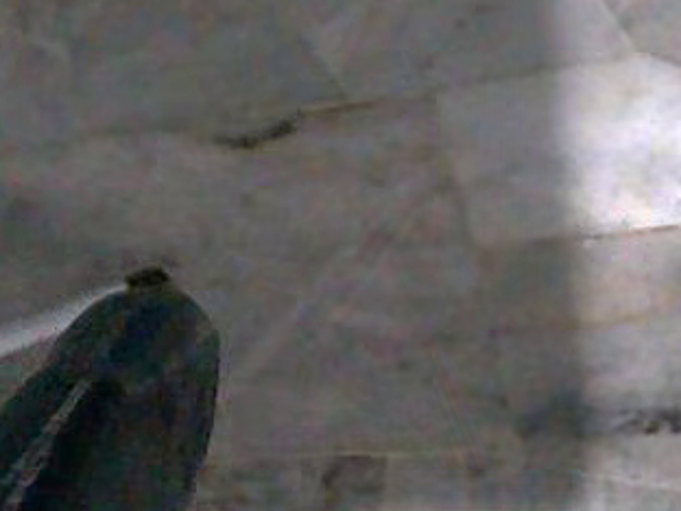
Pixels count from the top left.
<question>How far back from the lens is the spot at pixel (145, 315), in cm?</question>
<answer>about 9.2 centimeters</answer>
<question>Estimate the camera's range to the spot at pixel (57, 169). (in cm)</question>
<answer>about 87.8 centimeters</answer>
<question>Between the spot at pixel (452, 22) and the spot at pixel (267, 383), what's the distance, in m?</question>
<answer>about 0.352 meters</answer>
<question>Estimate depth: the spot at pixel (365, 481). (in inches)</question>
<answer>about 26.8 inches</answer>
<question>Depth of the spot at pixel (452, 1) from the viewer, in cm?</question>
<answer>about 78.7 centimeters</answer>
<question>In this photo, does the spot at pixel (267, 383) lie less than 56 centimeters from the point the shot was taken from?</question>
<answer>nope</answer>
